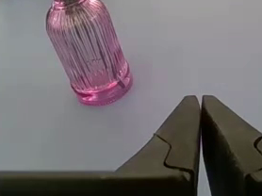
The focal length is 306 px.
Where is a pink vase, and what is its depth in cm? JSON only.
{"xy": [88, 51], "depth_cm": 28.5}
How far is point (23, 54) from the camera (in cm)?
43.0
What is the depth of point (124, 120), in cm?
29.0
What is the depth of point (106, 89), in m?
0.309
